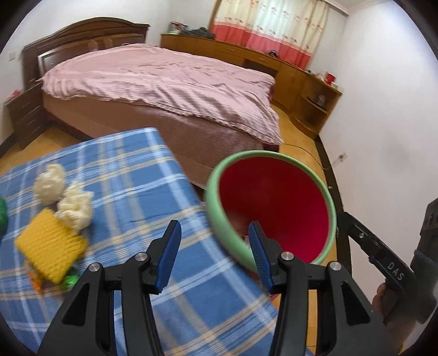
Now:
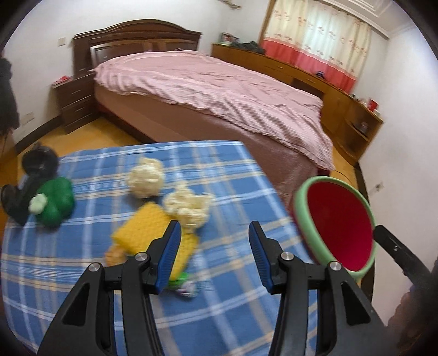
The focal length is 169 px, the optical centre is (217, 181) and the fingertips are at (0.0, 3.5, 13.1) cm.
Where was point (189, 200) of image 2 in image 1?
[74, 200]
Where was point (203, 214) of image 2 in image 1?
[81, 214]
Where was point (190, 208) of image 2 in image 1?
[75, 209]
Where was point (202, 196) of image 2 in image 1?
[83, 195]
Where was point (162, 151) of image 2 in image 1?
[73, 153]
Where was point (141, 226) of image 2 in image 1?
[33, 232]
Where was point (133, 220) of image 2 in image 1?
[28, 228]
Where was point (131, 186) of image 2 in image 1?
[37, 195]
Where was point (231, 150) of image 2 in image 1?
[140, 138]
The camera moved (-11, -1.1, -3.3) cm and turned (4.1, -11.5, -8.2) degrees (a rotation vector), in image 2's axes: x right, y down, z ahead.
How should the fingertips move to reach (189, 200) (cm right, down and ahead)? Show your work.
Match in image 1: (74, 200)
Lens distortion: too large to triangulate
Depth ~ 21.3 cm
Right of the camera = (x - centre x) * depth / focal length = (189 - 217) * 21.3 / 169 = -3.5 cm
Down from the camera = (y - centre y) * depth / focal length = (200 - 181) * 21.3 / 169 = 2.4 cm
From the fingertips = (right, down, depth) - fingertips = (-3.5, 2.4, 21.3) - (0.0, 3.5, 13.1) = (-3.5, -1.1, 8.2) cm
Between the fingers? no
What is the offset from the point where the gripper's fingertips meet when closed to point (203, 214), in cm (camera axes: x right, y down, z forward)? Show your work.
Match in image 1: (81, 214)
Lens distortion: too large to triangulate
Depth ~ 20.2 cm
Right of the camera = (x - centre x) * depth / focal length = (203 - 217) * 20.2 / 169 = -1.7 cm
Down from the camera = (y - centre y) * depth / focal length = (214 - 181) * 20.2 / 169 = 3.9 cm
From the fingertips = (right, down, depth) - fingertips = (-1.7, 3.9, 20.2) - (0.0, 3.5, 13.1) = (-1.7, 0.4, 7.1) cm
Between the fingers? no
